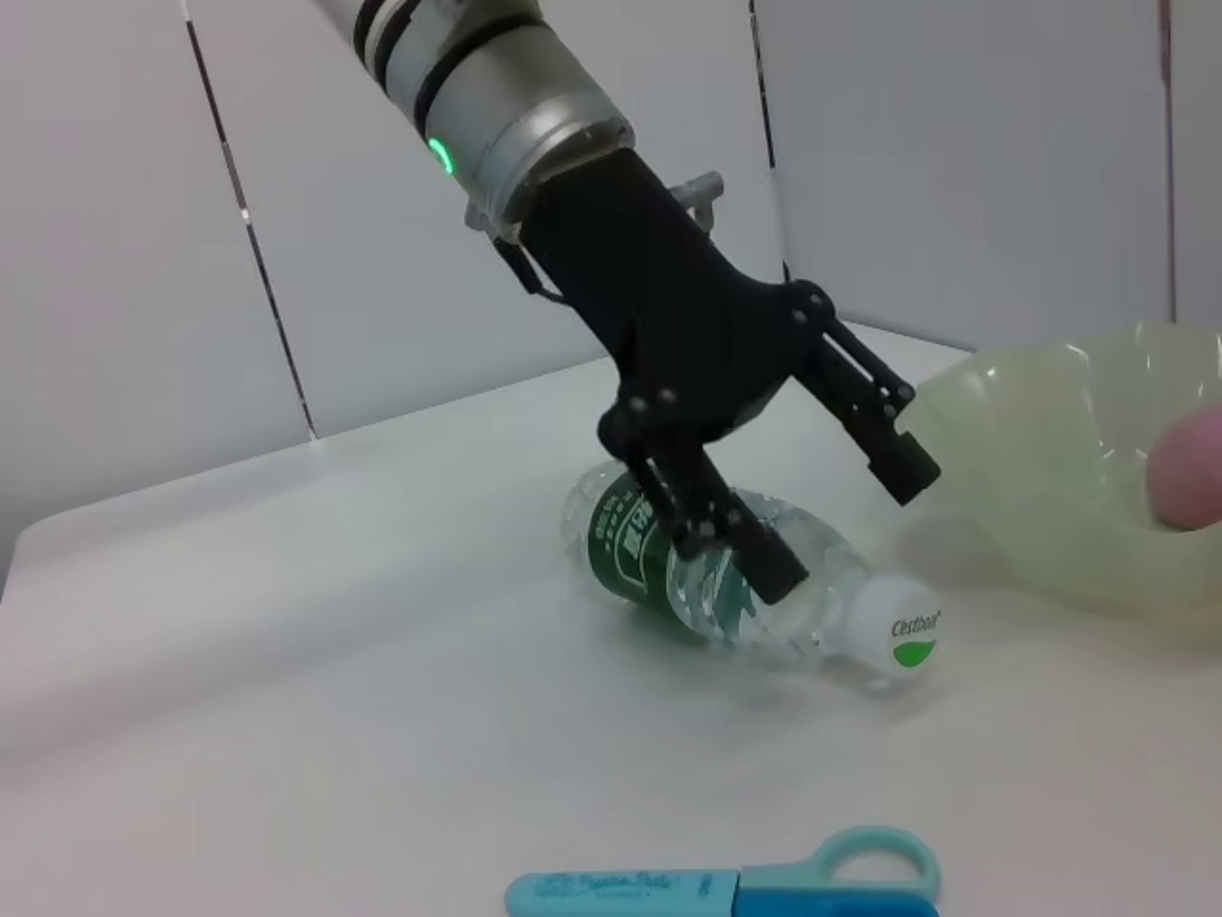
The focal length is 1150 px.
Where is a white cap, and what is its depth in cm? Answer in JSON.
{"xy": [892, 619], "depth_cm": 38.5}
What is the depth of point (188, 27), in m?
0.751
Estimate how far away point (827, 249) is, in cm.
89.1
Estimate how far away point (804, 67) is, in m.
0.846
